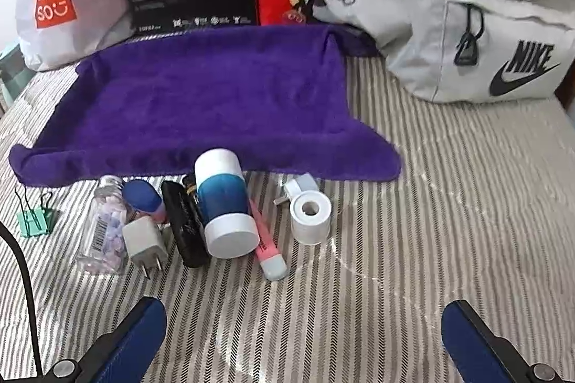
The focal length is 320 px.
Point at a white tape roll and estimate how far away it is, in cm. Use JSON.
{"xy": [311, 209], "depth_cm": 23.2}
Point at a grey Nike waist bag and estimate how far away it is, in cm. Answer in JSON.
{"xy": [468, 24], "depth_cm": 24.7}
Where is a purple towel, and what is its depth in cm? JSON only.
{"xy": [264, 93], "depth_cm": 32.7}
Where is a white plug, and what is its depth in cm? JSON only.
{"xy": [145, 244], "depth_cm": 21.0}
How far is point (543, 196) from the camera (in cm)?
26.9
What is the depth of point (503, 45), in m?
0.260
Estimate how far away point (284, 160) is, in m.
0.260
